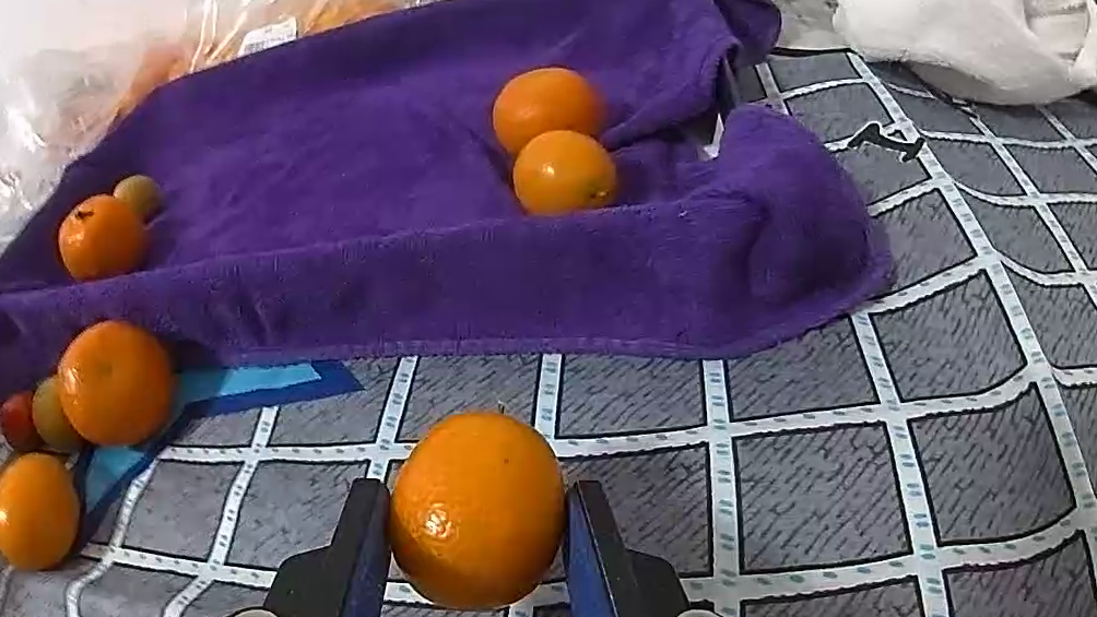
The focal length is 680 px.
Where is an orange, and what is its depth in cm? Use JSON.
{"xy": [478, 499], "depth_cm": 10.6}
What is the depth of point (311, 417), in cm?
19.0
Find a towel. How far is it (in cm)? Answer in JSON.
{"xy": [332, 174], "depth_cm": 28.2}
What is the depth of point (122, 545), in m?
0.174
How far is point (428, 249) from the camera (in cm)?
17.4
